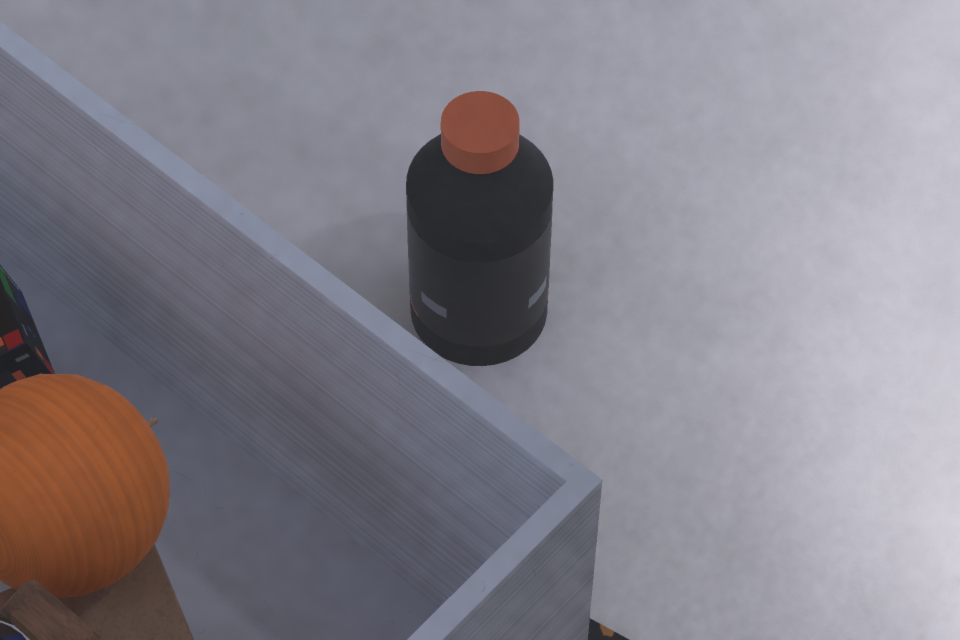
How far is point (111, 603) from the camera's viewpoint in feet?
2.824

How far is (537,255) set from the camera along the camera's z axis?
96.8 cm

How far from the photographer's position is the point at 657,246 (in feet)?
3.444

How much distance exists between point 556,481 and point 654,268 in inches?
10.46

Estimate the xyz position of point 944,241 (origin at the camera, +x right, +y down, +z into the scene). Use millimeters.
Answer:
(200, -34, 1052)

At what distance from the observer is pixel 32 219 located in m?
0.985

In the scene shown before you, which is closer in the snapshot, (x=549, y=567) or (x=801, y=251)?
(x=549, y=567)

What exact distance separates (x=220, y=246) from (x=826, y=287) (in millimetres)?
296

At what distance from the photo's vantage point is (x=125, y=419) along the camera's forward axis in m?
0.828

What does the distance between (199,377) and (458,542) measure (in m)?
0.143

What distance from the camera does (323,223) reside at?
1.056 meters

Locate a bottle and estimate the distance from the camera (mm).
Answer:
(479, 234), 941 mm

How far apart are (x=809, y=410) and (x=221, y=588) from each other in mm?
251

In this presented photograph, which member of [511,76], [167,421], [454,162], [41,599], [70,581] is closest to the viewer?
[41,599]

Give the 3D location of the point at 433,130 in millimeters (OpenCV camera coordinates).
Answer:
(-21, -84, 1084)

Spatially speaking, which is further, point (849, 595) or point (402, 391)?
point (849, 595)

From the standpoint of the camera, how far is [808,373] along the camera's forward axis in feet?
3.328

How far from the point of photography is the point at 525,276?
97.2 centimetres
